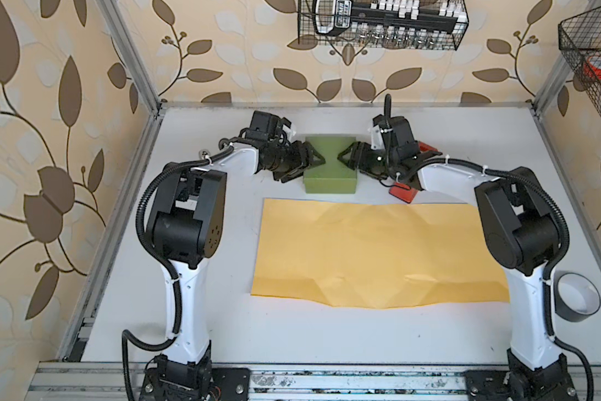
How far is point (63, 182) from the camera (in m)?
0.873
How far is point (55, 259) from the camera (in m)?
0.835
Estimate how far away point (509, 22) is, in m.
1.037
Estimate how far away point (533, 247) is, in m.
0.565
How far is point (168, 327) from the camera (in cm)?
62.8
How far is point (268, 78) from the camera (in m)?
1.191
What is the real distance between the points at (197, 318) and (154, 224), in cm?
17.9
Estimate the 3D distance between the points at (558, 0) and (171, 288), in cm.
106.5
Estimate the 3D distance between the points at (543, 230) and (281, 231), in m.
0.592
